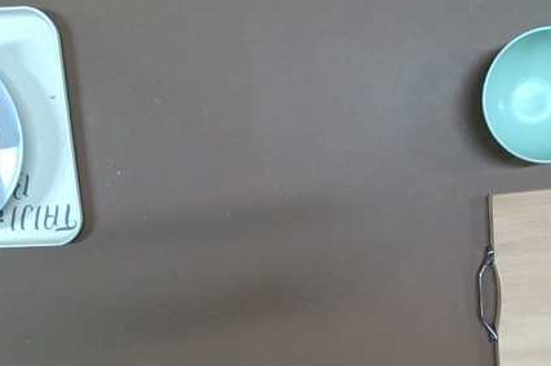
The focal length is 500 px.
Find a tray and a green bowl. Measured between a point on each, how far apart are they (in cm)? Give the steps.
Tray: pixel (16, 39), depth ≈ 55.0 cm
Green bowl: pixel (549, 93), depth ≈ 53.2 cm
Offset in the image plane ≈ 58.7 cm
Depth offset = 55.0 − 53.2 = 1.8 cm
Distance = √(offset in the image plane² + depth offset²) = √(58.7² + 1.8²) = 58.7 cm
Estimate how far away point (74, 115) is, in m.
0.566
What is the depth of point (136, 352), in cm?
61.1
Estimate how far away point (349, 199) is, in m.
0.571
